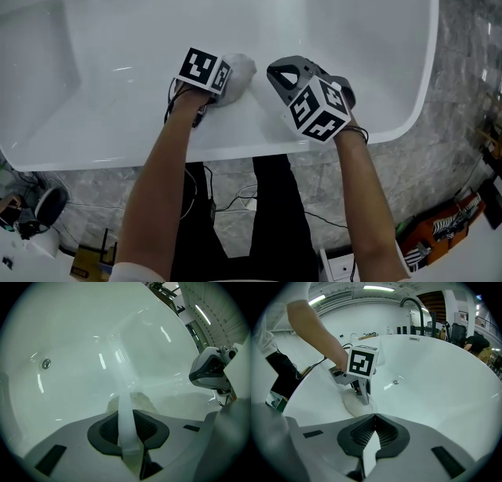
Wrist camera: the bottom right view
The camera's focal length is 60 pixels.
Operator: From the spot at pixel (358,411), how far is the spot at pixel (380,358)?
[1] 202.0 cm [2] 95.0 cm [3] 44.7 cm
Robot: [2] 95.0 cm
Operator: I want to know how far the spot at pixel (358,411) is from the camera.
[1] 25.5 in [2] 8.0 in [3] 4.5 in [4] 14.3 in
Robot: [2] 8.0 in
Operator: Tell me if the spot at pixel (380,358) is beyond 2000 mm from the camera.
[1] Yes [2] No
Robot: [2] No
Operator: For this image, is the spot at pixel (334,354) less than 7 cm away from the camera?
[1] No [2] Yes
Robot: [1] No
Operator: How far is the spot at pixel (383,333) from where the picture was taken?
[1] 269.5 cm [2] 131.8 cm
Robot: [1] 269.5 cm
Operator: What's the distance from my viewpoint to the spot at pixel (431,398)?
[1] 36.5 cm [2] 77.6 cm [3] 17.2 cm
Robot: [1] 36.5 cm
